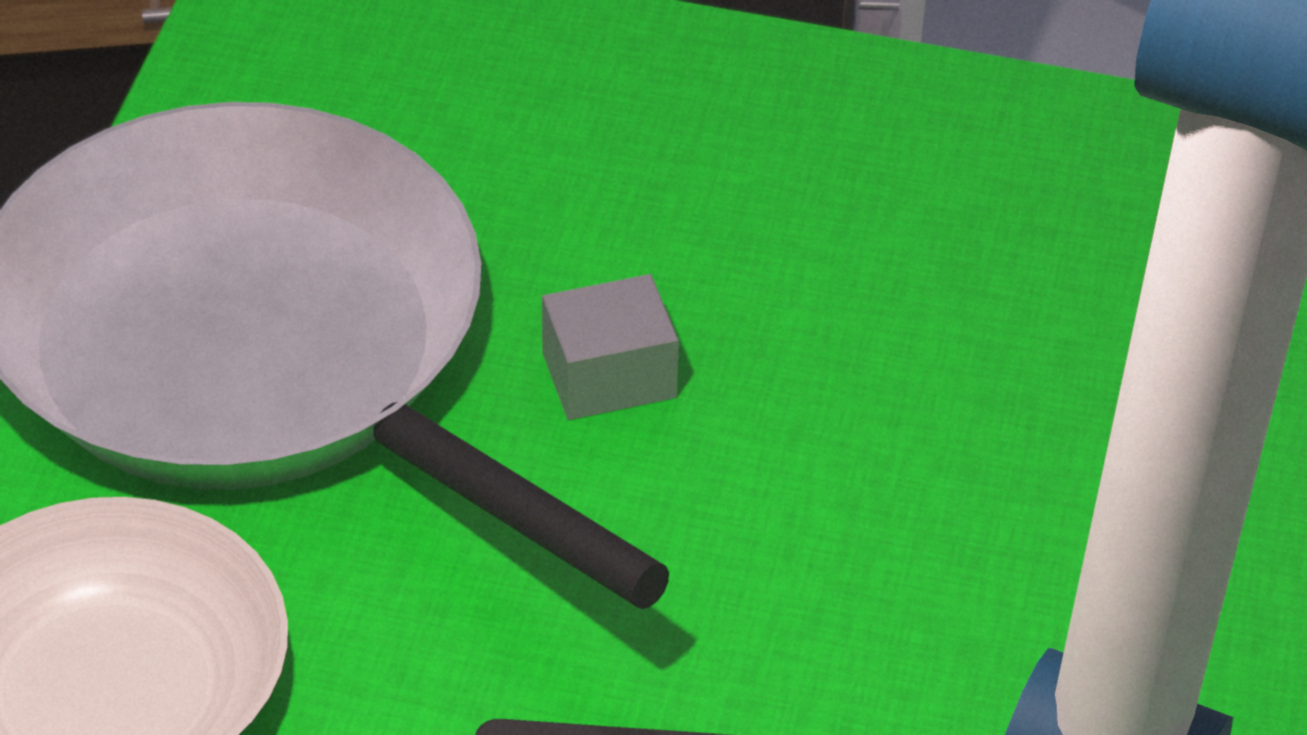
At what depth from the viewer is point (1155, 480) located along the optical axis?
3.627 feet

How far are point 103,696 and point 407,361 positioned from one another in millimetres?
237

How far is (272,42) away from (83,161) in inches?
6.30

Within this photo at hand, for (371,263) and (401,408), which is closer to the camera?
(401,408)

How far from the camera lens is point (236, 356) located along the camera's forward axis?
1.604 meters

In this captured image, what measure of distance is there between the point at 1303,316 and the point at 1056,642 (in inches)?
9.72

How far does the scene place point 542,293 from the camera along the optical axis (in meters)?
1.643

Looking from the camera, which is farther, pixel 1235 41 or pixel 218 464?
pixel 218 464

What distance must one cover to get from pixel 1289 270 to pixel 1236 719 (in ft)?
1.542

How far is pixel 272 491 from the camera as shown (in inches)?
61.12

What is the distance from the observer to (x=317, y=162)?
1667 millimetres

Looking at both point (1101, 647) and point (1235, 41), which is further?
point (1101, 647)

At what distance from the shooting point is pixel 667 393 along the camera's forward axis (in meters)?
1.592

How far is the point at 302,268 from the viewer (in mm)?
1645

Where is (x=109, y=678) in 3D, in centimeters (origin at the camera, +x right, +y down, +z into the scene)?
(-23.9, 13.7, 147.2)

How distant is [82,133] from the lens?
9.260 feet

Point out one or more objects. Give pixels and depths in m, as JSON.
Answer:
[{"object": "pan", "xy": [259, 312], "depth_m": 1.625}]

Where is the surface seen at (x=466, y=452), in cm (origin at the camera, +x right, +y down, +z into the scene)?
(-8.4, 3.8, 150.0)
